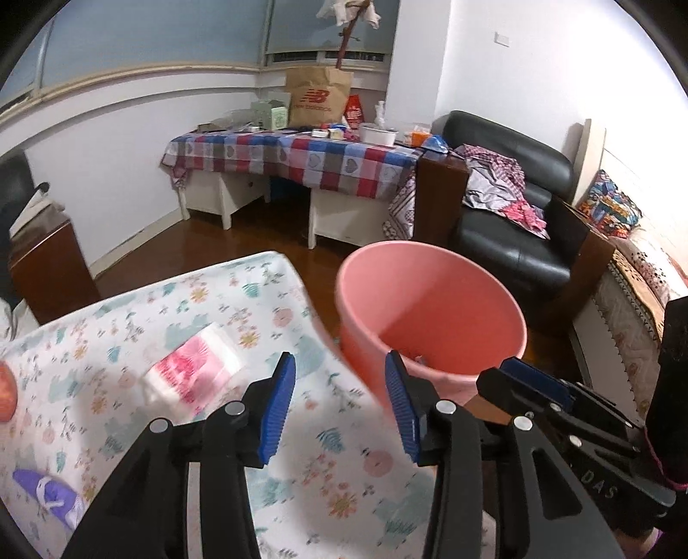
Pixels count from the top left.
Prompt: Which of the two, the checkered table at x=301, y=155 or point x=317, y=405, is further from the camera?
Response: checkered table at x=301, y=155

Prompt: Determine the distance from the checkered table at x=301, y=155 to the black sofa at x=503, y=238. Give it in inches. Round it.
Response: 33

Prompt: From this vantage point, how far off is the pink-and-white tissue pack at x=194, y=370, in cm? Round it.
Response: 18

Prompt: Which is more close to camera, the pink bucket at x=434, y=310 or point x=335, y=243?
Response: pink bucket at x=434, y=310

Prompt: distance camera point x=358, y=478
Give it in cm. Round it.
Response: 16

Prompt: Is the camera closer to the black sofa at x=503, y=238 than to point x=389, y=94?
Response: yes

